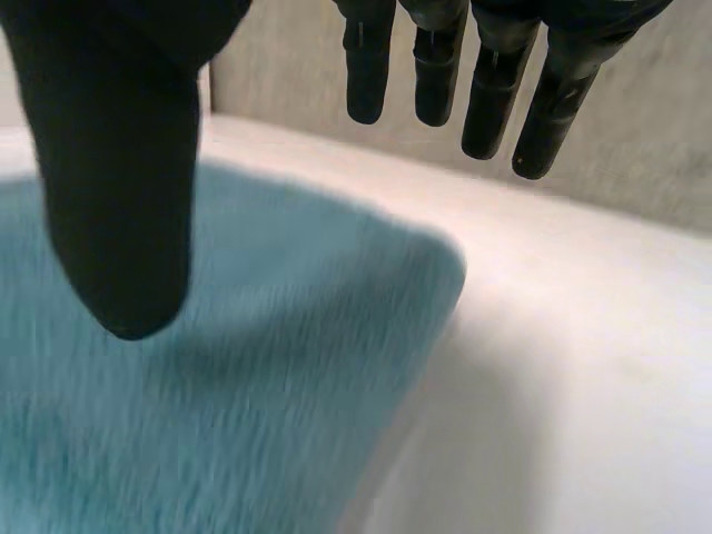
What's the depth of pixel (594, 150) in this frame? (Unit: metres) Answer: Roughly 0.515 metres from the viewpoint.
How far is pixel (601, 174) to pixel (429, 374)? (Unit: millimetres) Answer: My estimate is 397 millimetres.
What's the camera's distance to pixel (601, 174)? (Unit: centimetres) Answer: Pixel (601, 174) sits about 51.9 centimetres away.
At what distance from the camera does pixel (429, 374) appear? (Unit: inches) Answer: I'd say 10.4 inches.
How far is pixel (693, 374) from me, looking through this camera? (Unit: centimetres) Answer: Pixel (693, 374) sits about 28.1 centimetres away.
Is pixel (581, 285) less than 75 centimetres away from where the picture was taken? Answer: Yes
